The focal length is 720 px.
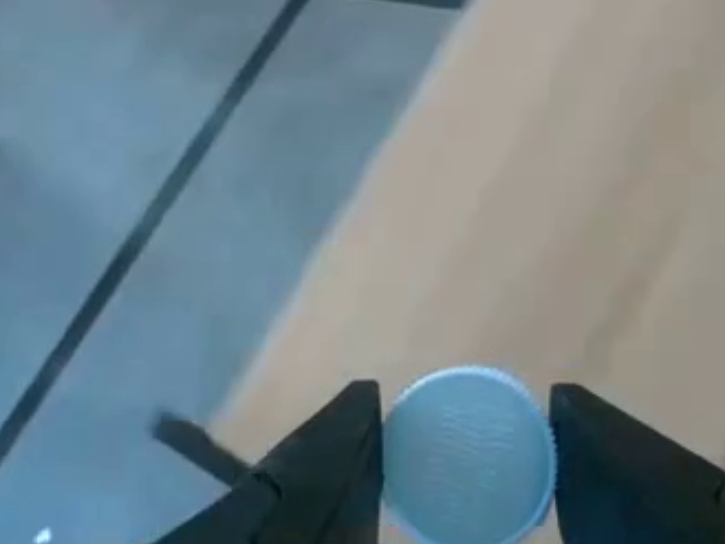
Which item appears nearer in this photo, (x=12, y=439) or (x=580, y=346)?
(x=580, y=346)

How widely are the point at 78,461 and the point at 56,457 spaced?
0.06m

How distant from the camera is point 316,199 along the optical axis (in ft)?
5.04

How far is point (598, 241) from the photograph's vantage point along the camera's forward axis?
285 mm

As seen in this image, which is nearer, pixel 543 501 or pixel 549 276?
pixel 543 501

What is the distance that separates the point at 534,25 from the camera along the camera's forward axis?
35.1 cm

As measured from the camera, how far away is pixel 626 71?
31.6cm

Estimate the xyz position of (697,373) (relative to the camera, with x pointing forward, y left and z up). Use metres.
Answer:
(0.278, -0.136, -0.041)

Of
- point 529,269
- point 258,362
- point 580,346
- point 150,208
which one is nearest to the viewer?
point 580,346

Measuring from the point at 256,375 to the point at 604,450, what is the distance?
0.26 m

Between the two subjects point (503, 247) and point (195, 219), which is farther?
point (195, 219)

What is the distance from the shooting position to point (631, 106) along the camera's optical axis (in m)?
0.31

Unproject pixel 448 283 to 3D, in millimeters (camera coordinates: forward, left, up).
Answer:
(306, -37, -5)

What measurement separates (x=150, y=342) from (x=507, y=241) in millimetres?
1348

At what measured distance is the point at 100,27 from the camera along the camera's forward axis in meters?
2.20

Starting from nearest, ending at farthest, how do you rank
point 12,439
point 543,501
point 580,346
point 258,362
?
point 543,501 → point 580,346 → point 258,362 → point 12,439

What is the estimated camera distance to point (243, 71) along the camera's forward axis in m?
1.83

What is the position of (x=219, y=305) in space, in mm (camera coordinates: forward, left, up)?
(1509, 294, -70)

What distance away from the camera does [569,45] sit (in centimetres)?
33.6

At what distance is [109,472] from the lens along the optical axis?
143.3 centimetres

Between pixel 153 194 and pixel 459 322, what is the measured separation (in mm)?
1558

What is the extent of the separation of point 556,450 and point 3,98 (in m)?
2.48

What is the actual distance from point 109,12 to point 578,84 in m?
2.20
